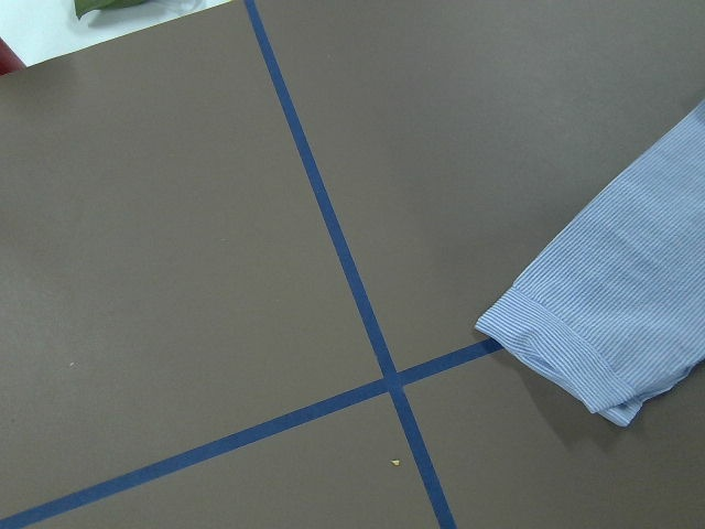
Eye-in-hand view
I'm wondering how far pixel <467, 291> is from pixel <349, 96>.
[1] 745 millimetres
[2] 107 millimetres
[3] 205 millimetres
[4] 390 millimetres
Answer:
3
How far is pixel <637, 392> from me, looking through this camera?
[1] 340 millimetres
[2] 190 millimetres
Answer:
1
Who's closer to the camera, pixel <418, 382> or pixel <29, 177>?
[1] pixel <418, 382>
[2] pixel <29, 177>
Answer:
1
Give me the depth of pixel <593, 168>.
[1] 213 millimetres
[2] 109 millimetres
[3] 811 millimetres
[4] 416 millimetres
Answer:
4
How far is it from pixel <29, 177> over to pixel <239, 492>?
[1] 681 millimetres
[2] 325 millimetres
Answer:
2
